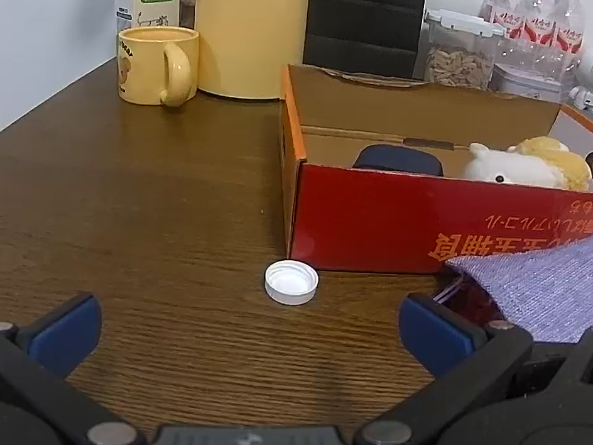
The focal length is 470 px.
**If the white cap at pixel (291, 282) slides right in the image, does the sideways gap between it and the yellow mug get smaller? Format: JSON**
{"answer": "no"}

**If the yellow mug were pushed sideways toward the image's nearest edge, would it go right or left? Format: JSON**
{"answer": "left"}

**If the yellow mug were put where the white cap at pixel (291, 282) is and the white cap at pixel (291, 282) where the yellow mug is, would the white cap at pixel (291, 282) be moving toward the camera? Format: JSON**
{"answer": "no"}

